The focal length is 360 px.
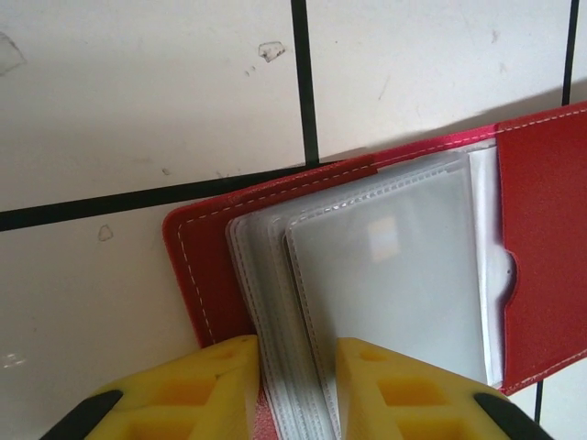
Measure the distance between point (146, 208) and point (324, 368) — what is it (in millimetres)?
58

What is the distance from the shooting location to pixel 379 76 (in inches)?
3.83

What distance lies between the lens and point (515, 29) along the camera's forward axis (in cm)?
11.2

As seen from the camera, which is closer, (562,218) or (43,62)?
(43,62)

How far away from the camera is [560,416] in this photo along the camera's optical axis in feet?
0.56

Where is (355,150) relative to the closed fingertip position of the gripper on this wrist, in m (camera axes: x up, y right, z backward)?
(0.054, 0.016, -0.006)

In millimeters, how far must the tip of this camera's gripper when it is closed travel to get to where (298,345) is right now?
7

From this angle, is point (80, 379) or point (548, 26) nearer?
point (80, 379)

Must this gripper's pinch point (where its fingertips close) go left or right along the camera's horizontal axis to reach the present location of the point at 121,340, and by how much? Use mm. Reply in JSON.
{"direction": "left", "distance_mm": 42}

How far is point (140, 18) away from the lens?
74 mm

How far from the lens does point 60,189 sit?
0.246 ft

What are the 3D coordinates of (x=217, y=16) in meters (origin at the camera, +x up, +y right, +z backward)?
(0.046, -0.016, -0.079)

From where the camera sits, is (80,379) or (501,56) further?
(501,56)

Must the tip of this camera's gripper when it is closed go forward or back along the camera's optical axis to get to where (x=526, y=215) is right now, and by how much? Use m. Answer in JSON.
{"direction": "forward", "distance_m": 0.023}

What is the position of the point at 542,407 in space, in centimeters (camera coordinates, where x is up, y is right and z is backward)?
(-8.4, 11.3, -16.2)

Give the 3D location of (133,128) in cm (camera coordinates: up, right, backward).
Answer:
(2.0, -3.4, -7.8)

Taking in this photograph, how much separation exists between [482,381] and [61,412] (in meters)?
0.13

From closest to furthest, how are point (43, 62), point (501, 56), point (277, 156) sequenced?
point (43, 62) → point (277, 156) → point (501, 56)

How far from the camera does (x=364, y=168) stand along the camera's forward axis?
9.6cm

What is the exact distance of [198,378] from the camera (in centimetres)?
7.0

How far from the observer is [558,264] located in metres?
0.13

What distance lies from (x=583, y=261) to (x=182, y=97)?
5.91 inches

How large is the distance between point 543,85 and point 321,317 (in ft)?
0.36

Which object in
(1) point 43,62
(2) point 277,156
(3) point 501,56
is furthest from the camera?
(3) point 501,56

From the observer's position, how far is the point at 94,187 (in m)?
0.08

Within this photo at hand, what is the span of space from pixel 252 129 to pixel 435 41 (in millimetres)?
59

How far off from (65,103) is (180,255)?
39 millimetres
